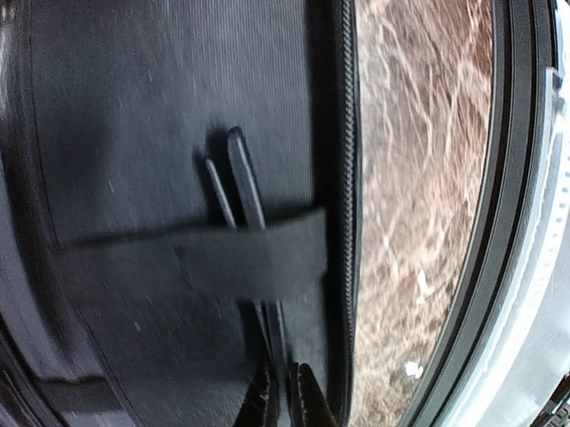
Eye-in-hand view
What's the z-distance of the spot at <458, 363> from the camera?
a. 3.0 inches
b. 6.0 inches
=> b.
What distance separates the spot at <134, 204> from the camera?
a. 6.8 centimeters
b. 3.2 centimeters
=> a.
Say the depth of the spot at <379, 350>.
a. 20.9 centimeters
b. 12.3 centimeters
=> b.
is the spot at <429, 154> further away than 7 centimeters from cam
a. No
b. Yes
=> b.
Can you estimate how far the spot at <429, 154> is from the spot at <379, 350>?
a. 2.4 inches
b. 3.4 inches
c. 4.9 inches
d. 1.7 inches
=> b.
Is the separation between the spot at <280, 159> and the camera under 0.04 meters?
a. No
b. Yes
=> a.
